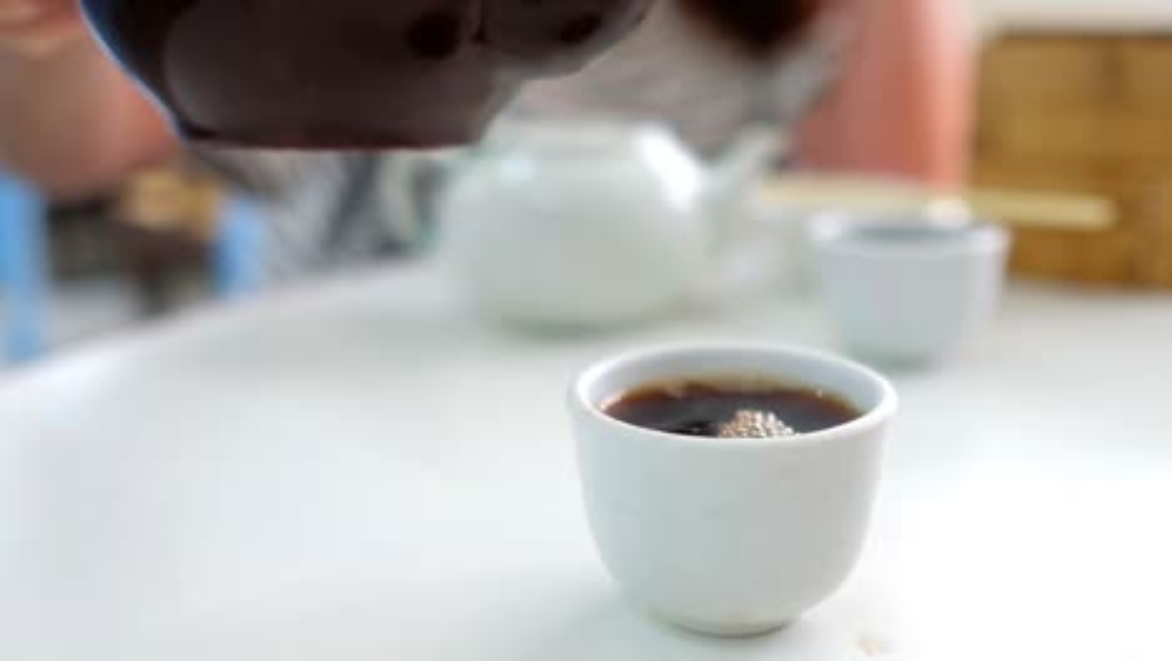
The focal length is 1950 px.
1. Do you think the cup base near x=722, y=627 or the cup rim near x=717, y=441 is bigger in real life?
cup rim
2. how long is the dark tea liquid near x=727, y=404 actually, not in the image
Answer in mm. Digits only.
60
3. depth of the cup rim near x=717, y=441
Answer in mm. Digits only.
412
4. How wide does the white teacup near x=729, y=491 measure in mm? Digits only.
63
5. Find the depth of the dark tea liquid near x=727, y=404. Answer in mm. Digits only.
459
